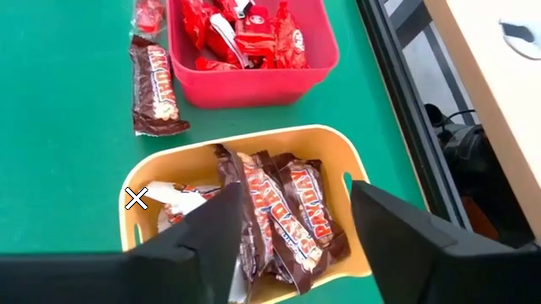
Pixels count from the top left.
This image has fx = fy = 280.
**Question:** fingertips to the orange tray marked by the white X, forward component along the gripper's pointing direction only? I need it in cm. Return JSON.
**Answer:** {"estimate_cm": 4.9}

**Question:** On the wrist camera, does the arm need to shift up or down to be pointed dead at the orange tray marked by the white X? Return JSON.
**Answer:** {"estimate": "down"}

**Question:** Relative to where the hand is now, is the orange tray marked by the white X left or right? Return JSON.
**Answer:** {"estimate": "left"}

